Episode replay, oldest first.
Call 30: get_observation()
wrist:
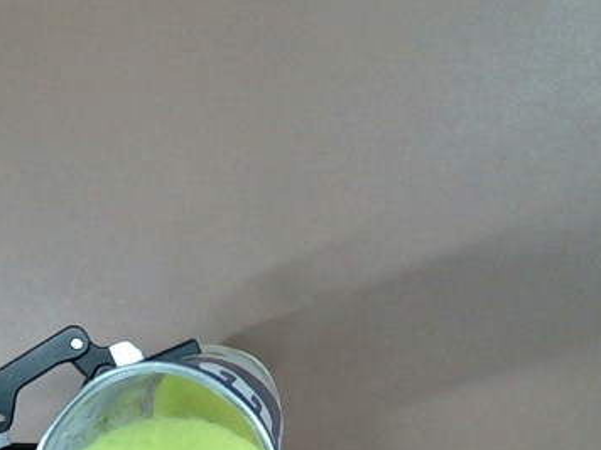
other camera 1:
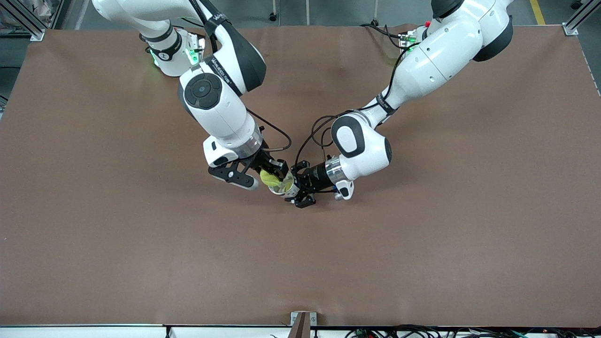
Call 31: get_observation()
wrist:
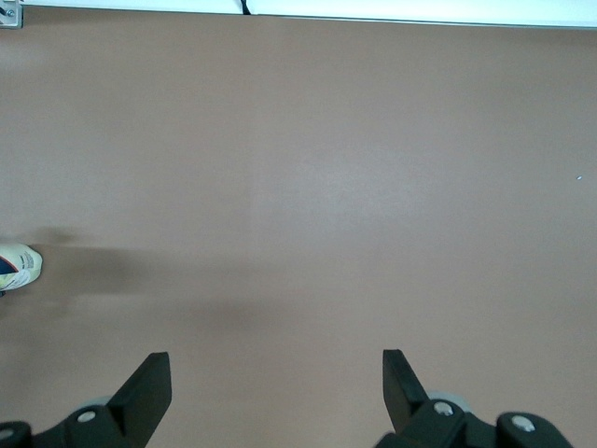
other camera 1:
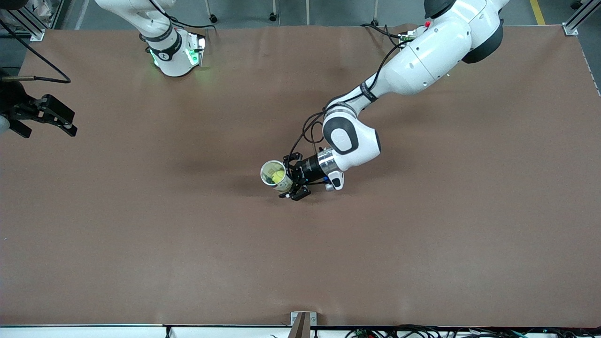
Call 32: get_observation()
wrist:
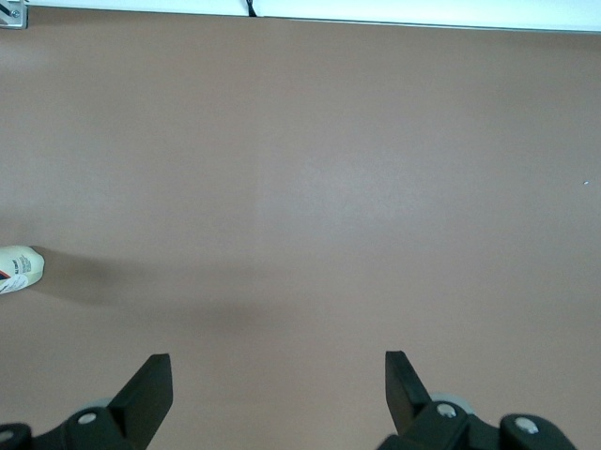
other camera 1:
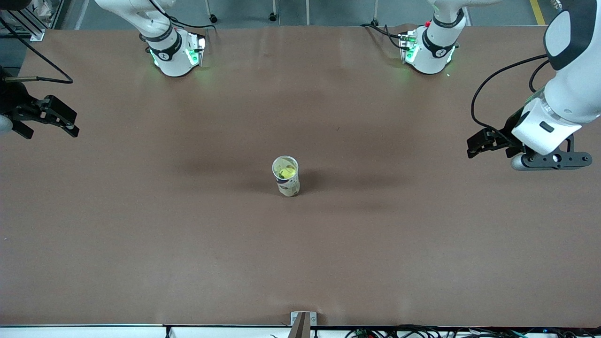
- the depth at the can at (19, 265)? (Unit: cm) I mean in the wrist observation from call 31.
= 55.4
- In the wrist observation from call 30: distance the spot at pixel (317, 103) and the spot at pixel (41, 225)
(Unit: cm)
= 19.0
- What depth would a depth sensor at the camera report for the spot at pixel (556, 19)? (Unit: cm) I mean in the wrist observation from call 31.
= 62.1
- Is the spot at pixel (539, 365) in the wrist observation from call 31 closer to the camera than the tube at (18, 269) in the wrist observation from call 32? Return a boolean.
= False
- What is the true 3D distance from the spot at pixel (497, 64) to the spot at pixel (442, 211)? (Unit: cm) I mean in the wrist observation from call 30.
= 8.4
